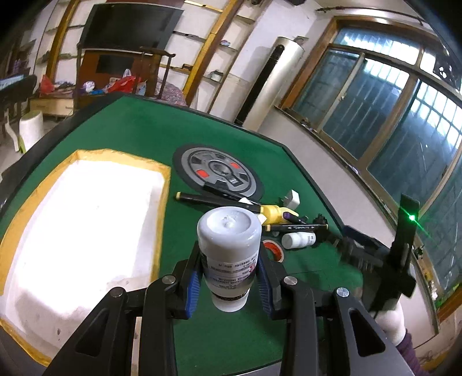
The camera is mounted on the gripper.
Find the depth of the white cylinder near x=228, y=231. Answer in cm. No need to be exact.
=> I'd say 8 centimeters.
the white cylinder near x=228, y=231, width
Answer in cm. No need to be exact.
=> I'd put it at 3 centimeters.
